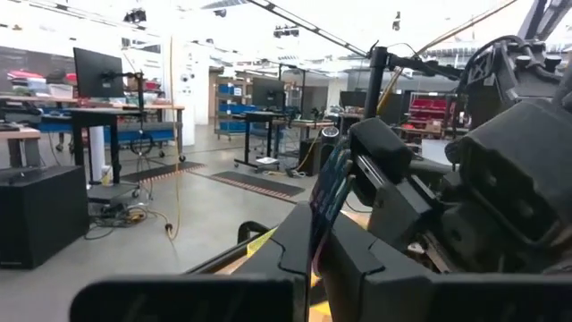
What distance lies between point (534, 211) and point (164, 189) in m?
3.875

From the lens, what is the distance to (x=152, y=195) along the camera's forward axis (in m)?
3.375

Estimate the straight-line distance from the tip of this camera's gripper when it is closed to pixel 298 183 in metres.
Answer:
4.170

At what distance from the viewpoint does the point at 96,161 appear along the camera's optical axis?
10.612 ft

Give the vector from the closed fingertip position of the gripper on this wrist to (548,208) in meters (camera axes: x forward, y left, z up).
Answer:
(0.003, -0.092, 0.001)

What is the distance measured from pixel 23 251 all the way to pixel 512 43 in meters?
2.611

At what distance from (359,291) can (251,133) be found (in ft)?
18.397

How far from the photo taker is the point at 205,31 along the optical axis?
224.51 inches

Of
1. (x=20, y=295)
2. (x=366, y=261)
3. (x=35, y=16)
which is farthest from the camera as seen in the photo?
(x=35, y=16)

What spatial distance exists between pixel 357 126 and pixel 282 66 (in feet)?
19.178

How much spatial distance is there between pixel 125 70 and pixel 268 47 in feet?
10.595

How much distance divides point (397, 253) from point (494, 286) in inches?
1.27

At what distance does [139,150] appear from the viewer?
3.594m

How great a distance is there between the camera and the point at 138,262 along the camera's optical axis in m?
2.090

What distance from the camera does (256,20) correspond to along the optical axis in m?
5.603

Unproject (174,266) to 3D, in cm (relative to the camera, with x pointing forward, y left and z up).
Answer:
(208.4, 82.3, -73.9)

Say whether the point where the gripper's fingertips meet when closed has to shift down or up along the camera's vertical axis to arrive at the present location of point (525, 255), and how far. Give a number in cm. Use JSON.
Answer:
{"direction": "down", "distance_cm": 2.2}

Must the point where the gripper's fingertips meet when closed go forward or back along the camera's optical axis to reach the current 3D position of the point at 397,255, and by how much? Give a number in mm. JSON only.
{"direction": "back", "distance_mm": 44}

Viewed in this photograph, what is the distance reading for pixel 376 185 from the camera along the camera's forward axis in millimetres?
185

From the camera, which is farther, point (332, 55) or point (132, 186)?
point (332, 55)

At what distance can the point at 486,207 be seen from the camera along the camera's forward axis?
5.62 inches

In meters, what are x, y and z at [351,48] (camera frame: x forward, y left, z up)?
(5.550, -1.214, 2.211)

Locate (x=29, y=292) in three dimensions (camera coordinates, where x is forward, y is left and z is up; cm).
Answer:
(171.8, 155.2, -76.6)

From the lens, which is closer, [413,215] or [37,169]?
[413,215]

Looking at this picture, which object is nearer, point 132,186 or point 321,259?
point 321,259

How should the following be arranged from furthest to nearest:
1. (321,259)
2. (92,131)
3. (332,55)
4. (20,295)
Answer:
(332,55) > (92,131) > (20,295) > (321,259)

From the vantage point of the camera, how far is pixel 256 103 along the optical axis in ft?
15.109
